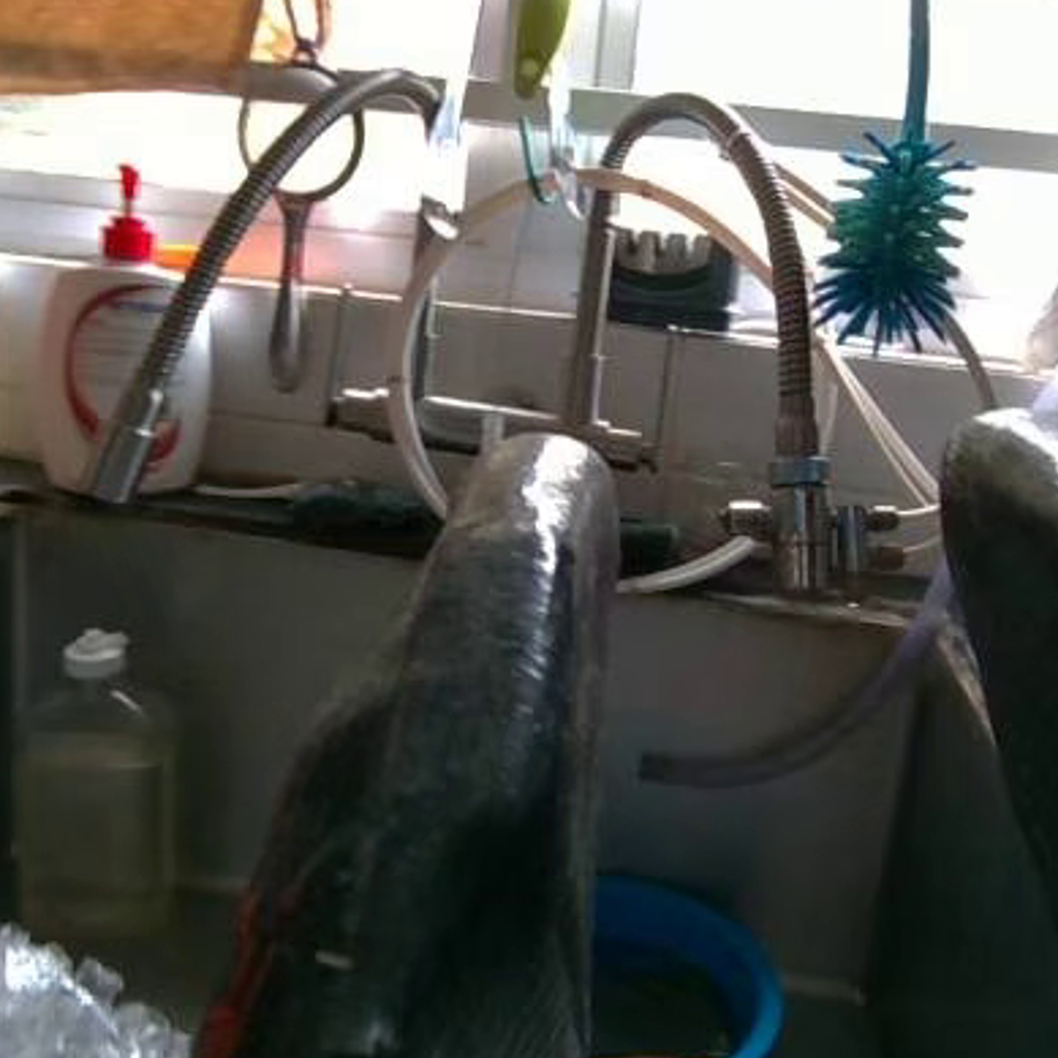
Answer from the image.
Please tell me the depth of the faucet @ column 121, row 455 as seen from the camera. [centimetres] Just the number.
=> 44.6
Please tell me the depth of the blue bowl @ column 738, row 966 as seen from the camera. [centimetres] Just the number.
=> 54.0
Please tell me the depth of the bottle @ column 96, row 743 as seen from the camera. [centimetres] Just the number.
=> 56.5
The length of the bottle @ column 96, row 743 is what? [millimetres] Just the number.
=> 166
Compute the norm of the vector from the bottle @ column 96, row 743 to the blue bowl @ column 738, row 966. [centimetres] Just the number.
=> 34.7
